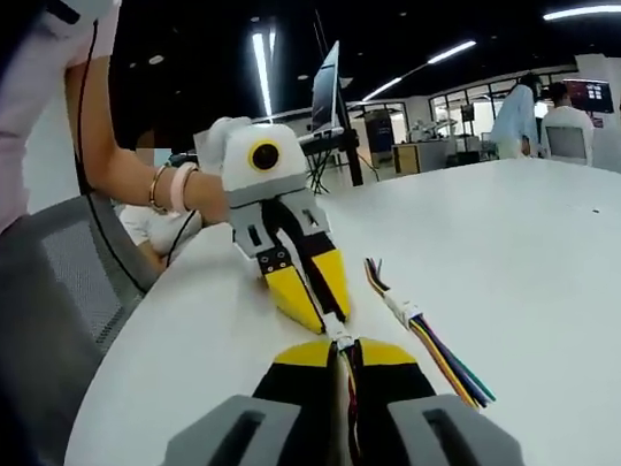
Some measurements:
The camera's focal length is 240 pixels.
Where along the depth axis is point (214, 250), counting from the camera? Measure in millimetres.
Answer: 381 mm
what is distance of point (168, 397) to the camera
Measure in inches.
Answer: 4.2 in
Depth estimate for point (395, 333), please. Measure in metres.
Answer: 0.131 m
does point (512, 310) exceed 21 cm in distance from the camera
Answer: no
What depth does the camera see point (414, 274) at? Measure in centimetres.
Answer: 18.5 cm
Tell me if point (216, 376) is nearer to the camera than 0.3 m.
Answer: yes
